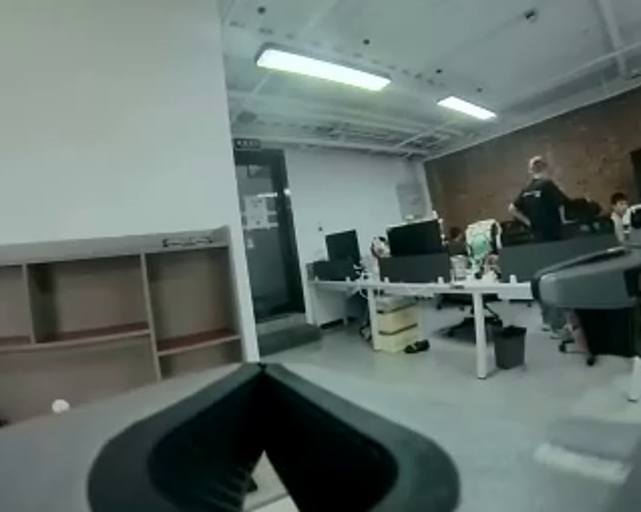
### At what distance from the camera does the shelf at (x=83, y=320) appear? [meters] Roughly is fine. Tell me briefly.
The shelf at (x=83, y=320) lies at roughly 0.69 m from the camera.

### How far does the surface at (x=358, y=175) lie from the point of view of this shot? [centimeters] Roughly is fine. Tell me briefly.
Relative to the camera, the surface at (x=358, y=175) sits at a depth of 478 cm.

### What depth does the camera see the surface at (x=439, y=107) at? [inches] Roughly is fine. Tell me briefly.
From the lens, the surface at (x=439, y=107) is about 151 in away.

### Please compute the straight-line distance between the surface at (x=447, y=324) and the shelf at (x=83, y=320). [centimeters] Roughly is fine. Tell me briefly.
Going straight from the surface at (x=447, y=324) to the shelf at (x=83, y=320) covers 389 cm.

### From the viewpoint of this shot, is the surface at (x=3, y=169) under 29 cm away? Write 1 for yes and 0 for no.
0

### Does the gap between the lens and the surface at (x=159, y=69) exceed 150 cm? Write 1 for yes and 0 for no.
0

